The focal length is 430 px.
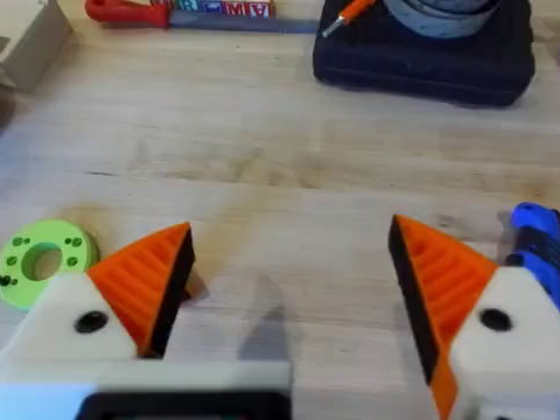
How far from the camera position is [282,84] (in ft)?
1.67

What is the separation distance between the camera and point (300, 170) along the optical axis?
0.46 metres

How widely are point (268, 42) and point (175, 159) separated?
0.653 feet

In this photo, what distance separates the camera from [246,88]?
508 mm

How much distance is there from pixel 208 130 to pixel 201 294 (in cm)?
18.8

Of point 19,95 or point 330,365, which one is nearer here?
point 330,365

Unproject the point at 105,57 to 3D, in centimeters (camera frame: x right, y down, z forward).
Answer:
(-21.9, -19.2, 53.5)

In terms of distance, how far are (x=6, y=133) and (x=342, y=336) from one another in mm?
434

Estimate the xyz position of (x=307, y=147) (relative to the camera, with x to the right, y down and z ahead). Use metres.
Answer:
(0.030, -0.069, 0.470)

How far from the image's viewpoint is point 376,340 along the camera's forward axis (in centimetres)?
38.3

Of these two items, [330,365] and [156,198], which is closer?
[330,365]

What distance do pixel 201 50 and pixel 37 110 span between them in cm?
20.6

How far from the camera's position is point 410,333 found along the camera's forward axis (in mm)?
385

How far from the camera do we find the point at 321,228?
0.43m

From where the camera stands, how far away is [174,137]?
48.1 cm

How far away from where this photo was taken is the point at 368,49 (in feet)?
1.48

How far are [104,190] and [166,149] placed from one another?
0.08 metres

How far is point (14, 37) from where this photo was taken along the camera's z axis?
483mm

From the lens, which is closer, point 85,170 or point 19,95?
point 85,170

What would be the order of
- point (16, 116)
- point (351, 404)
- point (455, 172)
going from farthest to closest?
point (16, 116)
point (455, 172)
point (351, 404)

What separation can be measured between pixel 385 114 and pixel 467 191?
0.12 metres

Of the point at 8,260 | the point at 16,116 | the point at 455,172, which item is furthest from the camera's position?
the point at 16,116

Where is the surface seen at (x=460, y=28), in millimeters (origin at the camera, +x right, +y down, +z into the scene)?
(189, -190, 442)
